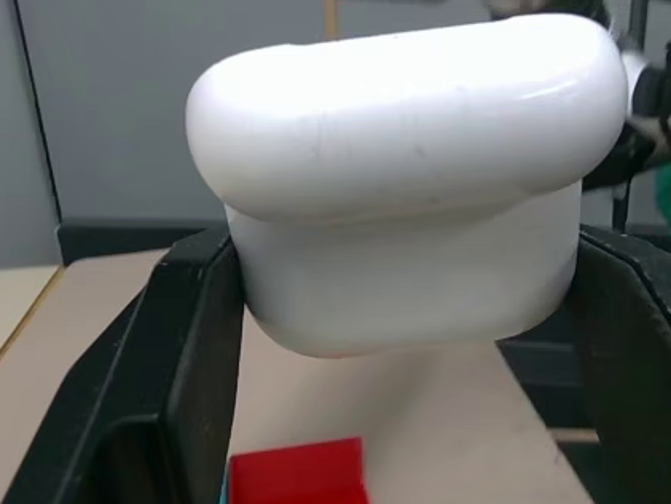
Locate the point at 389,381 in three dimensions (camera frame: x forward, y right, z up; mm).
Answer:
(454, 39, -92)

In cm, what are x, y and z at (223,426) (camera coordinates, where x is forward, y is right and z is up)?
(8.3, -1.4, -2.3)

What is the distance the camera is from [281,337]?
94mm

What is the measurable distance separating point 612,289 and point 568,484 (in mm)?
308

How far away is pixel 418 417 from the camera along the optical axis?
0.415 metres

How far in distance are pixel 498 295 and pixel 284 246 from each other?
3.0 cm

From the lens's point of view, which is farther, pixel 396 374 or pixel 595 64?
pixel 396 374

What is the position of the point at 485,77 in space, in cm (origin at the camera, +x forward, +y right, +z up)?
(6.9, 1.7, 2.0)

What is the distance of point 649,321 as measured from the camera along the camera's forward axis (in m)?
0.070

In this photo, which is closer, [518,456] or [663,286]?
[663,286]

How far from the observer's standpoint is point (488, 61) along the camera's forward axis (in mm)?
70

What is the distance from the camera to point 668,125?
34.7 cm

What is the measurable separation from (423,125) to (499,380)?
0.400 metres

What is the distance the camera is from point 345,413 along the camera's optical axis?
0.425 m

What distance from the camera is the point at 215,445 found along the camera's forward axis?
3.06 inches

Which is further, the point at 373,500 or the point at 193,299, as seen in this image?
the point at 373,500

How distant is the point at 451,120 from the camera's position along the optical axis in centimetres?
6.9

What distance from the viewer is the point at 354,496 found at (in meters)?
0.349

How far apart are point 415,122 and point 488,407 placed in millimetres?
377
